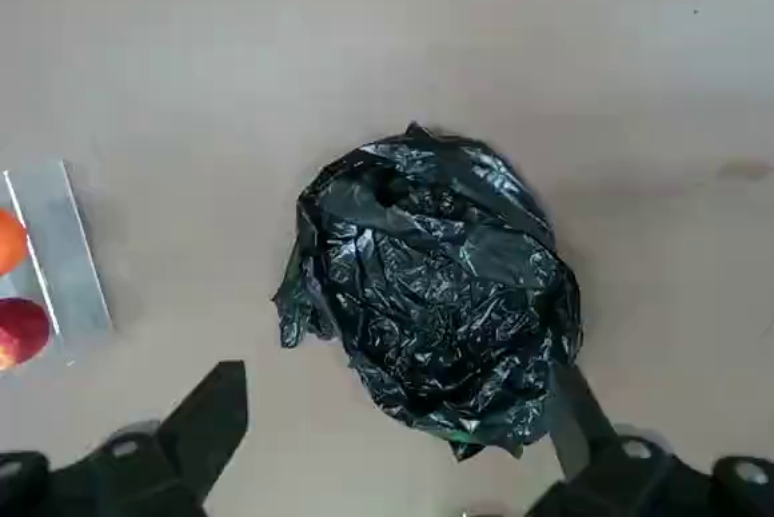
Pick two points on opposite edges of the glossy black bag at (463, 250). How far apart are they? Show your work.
True size ≈ 32.1 cm
Endpoints: (370, 393), (515, 173)
Apparent size = sqrt((515 - 370)^2 + (393 - 173)^2) = 263 px
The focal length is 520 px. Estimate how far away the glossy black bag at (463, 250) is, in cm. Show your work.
Distance = focal length * true size / apparent size = 520 * 32.1 / 263 = 63.5 cm
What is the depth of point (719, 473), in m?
0.094
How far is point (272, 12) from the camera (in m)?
0.573
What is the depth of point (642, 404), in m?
0.673
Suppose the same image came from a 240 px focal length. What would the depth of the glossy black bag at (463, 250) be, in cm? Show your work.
Distance = focal length * true size / apparent size = 240 * 32.1 / 263 = 29.3 cm
